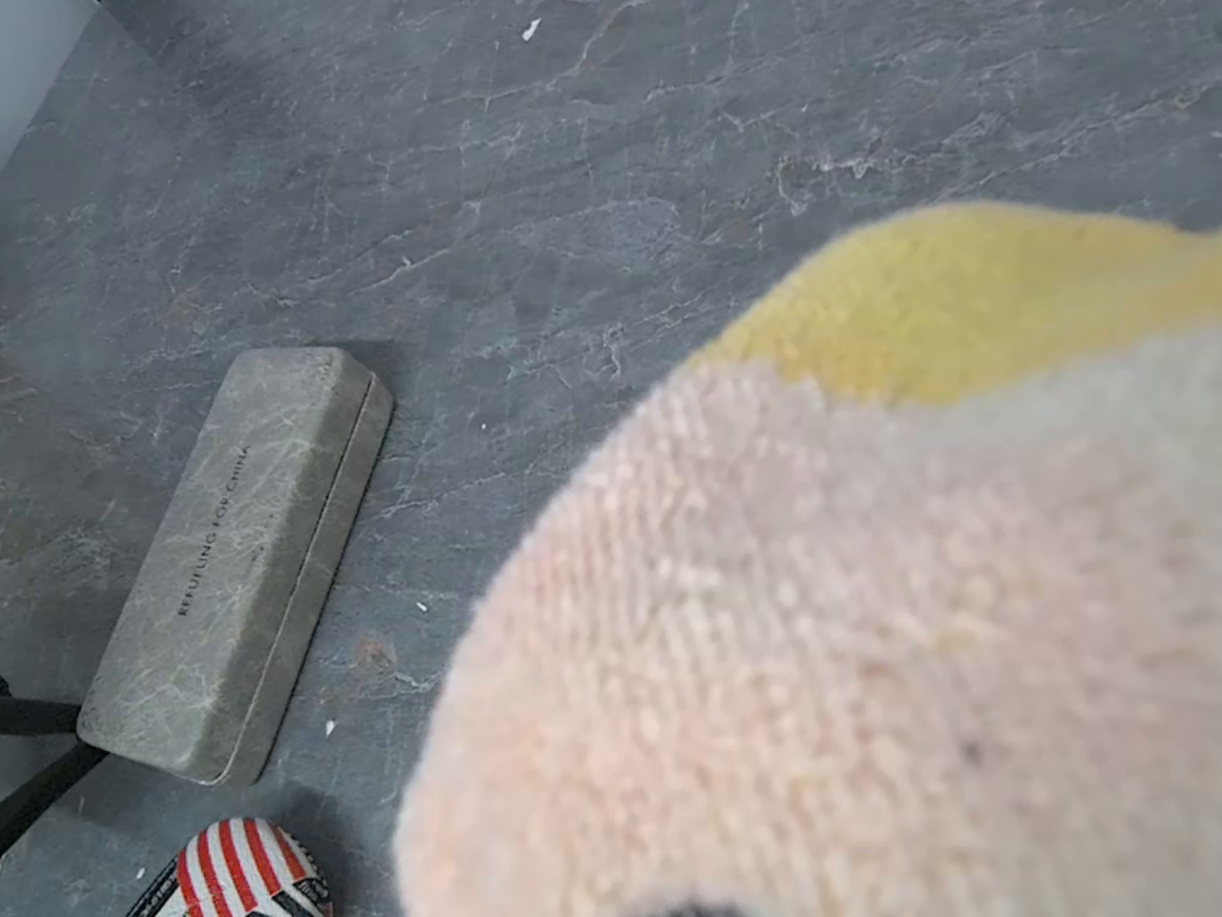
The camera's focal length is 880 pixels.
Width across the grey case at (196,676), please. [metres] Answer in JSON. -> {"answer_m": 0.073}
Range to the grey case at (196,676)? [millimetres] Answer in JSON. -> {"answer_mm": 319}
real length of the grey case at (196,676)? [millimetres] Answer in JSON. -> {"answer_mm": 162}
